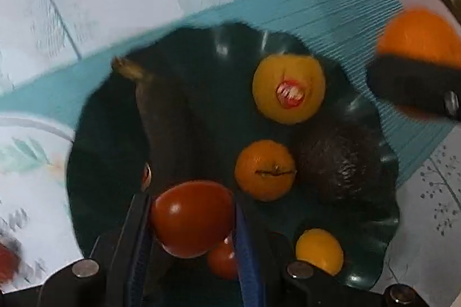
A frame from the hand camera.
[request] Does the avocado fall inside the right half of the frame?
[reply] yes
[request] Which side of the avocado would I tap, right or left as seen in the image, to move it closer to the small tomato seen at x=223, y=259?
[reply] right
[request] To drag a cursor across this photo from the small tomato seen at x=223, y=259 to the small yellow fruit seen at x=319, y=248, which way would you move the mouse, right or left?
[reply] right
[request] If the items were numbered upward starting from the bottom of the picture, which of the avocado or the small tomato seen at x=223, y=259 gets the smaller number?
[reply] the small tomato
[request] To slide the dark banana horizontally in the image until it touches the tangerine seen at x=264, y=168, which way does the dark banana move, left or right?
[reply] right
[request] From the camera's spot, on which side of the tangerine seen at x=264, y=168 should I tell someone to look for the red tomato seen at x=193, y=224, right or left?
[reply] left
